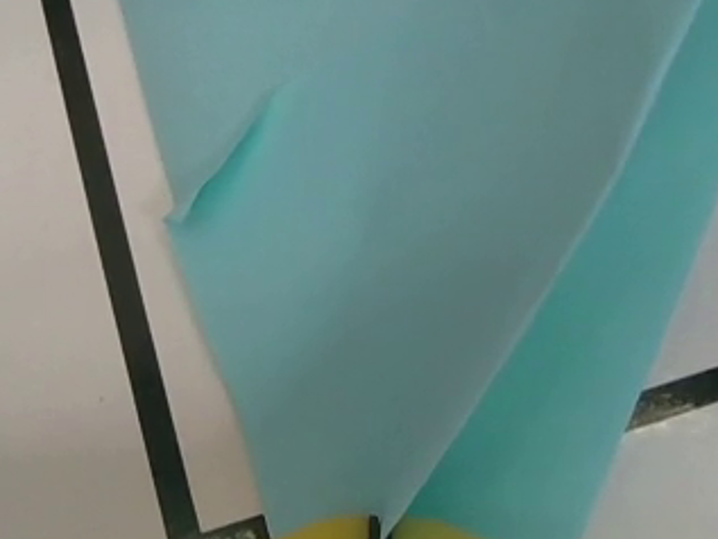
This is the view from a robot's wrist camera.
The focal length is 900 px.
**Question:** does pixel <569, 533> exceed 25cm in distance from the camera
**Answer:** No.

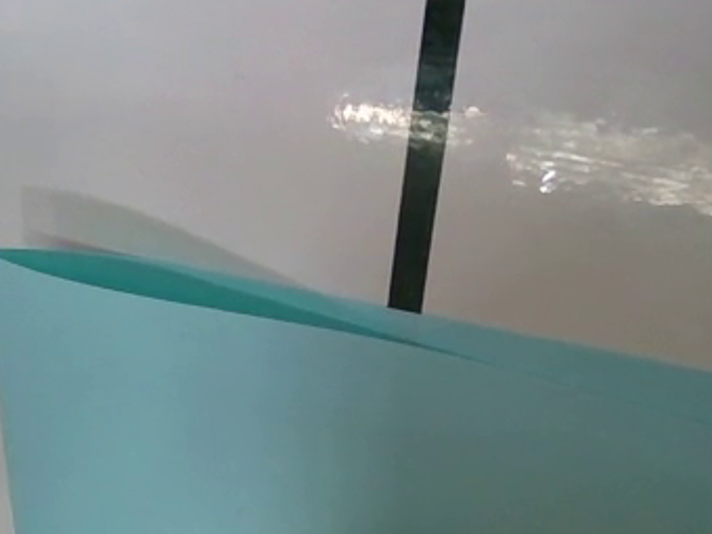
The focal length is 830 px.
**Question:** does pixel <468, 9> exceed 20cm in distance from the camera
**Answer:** No.

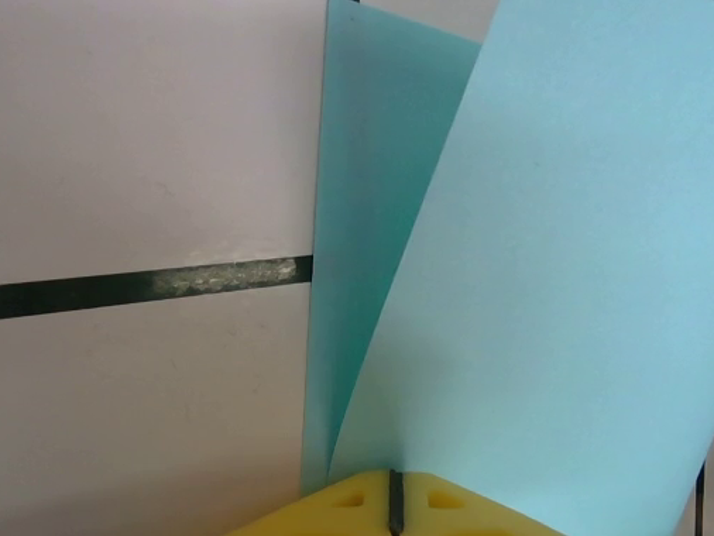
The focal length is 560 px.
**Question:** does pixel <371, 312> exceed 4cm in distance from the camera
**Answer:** Yes.

